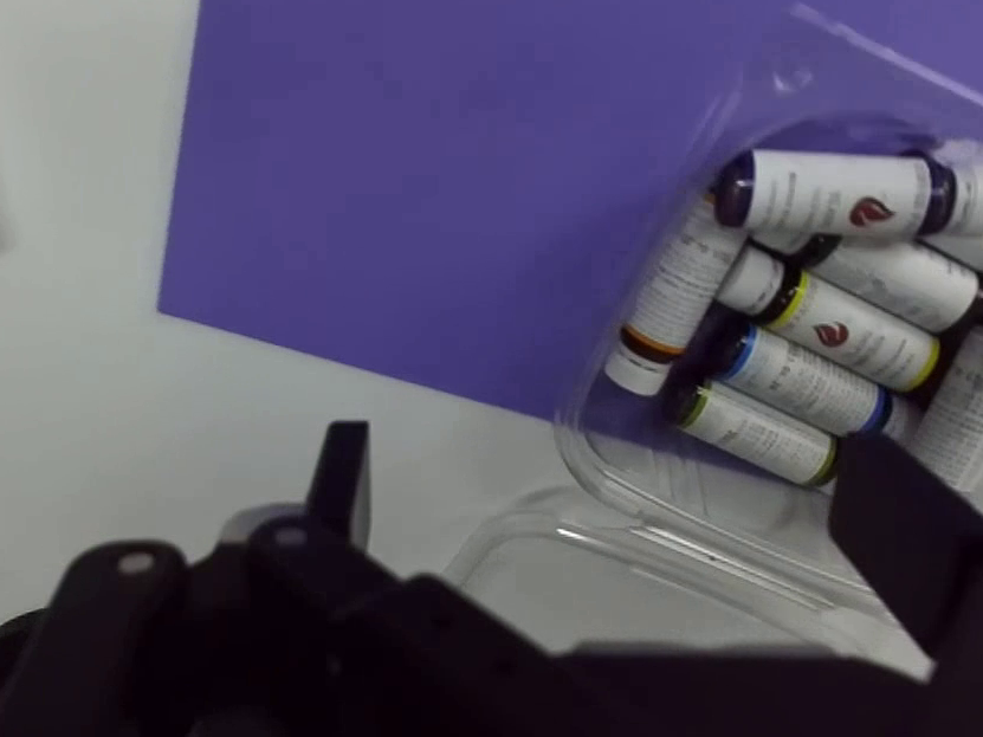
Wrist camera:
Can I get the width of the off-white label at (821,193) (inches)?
1 in

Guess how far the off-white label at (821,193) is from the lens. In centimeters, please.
25 cm

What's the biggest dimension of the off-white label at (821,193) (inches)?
2 in

